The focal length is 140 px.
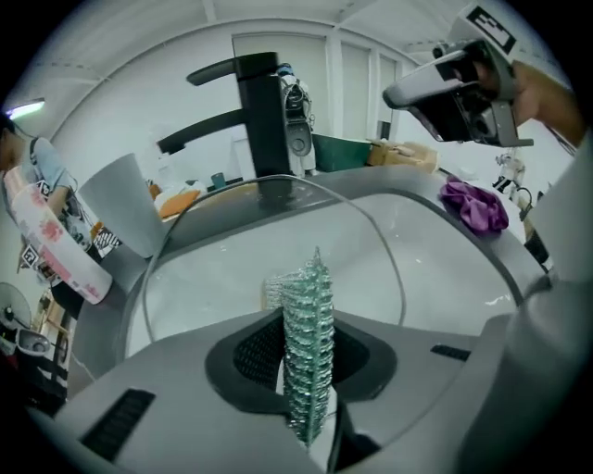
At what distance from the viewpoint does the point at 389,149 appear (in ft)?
6.370

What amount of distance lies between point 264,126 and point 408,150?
277.8 cm

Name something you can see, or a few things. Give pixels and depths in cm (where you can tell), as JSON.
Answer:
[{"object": "purple cloth", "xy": [475, 205]}, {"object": "steel scrubber", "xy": [307, 343]}, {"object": "black faucet", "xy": [263, 111], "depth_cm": 12.0}]

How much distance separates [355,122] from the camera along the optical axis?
91.30 inches

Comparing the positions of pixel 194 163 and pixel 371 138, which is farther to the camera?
pixel 371 138

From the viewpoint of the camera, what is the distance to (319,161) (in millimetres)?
2295

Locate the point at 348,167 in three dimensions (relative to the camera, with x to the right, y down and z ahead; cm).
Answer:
(93.0, -132.5, 229.8)

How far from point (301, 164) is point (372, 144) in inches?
58.48

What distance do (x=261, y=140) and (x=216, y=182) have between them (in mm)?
2469

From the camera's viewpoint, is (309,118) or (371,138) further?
(371,138)

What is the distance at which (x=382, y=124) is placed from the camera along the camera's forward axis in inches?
101.53

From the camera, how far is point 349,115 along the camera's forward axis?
2182 millimetres

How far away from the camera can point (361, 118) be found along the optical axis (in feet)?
7.522

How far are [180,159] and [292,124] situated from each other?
176.8cm

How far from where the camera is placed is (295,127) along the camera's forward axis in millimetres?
1535

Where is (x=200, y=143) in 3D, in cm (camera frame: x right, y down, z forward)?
(-154.0, -152.6, 170.2)

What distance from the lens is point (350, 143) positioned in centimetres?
194.1
